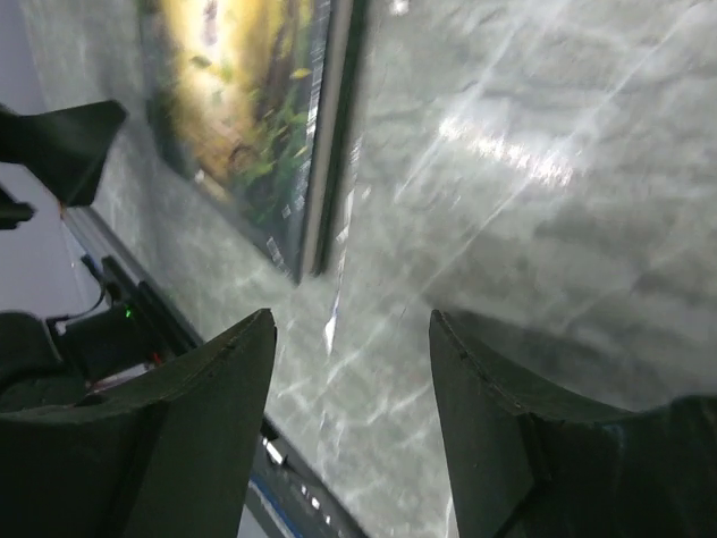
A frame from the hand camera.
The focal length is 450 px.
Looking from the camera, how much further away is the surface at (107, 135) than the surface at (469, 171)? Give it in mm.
147mm.
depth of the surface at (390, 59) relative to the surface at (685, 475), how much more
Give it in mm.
104mm.
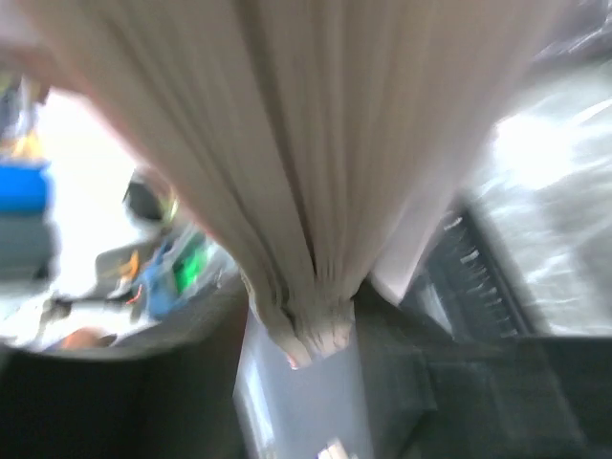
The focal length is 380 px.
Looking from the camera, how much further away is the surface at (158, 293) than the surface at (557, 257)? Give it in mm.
636mm.
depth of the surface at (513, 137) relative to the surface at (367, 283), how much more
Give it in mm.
234mm.
